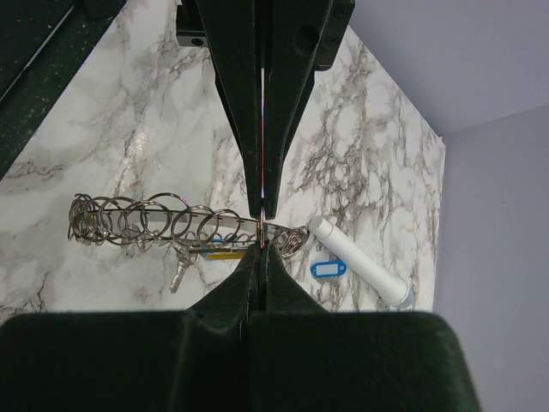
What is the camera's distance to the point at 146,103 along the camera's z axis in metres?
0.346

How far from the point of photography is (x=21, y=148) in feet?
0.892

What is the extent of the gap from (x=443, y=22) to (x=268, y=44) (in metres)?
0.647

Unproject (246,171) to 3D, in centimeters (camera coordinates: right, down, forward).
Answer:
(-1.3, -1.6, 14.3)

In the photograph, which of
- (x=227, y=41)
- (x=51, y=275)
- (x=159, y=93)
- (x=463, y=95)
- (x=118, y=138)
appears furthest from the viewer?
(x=463, y=95)

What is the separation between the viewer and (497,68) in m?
0.661

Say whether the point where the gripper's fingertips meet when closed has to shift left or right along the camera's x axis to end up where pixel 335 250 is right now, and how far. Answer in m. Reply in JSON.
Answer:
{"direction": "right", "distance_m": 0.090}

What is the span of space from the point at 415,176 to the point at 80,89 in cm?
62.4

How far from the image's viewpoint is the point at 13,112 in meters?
0.273

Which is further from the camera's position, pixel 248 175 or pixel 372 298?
pixel 372 298

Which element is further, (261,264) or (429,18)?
(429,18)

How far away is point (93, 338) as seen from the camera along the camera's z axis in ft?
0.106

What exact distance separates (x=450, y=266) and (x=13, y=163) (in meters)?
0.744

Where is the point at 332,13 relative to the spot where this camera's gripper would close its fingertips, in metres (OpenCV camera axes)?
(0.028, -0.098, -0.015)

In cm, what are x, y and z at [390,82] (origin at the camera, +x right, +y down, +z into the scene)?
(23.6, -25.9, 69.5)

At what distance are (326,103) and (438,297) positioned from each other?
1.519 feet

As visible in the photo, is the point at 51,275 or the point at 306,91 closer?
the point at 306,91

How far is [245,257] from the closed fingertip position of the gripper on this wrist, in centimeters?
2.0

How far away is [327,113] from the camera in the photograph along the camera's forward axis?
0.541 meters

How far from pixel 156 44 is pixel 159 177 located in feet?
0.485

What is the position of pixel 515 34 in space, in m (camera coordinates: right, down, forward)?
(0.428, -0.310, 0.597)

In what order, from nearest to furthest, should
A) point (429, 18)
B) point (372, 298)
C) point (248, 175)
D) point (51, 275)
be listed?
point (248, 175) → point (51, 275) → point (372, 298) → point (429, 18)

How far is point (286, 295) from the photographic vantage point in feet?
0.297

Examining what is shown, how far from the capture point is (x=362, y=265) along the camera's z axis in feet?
1.630

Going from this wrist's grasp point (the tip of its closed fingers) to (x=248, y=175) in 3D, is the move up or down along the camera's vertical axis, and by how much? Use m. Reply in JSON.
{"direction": "up", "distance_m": 0.033}

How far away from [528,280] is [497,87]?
0.396 meters

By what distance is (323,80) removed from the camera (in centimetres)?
54.8
